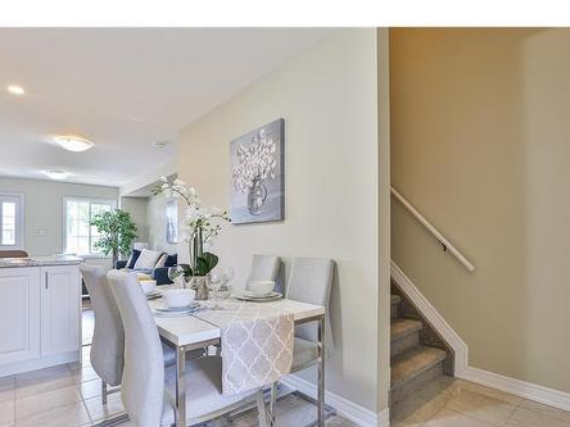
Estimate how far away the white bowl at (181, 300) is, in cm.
158.2
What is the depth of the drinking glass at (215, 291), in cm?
188.1
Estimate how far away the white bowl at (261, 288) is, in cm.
189.3
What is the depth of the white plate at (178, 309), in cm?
159.5
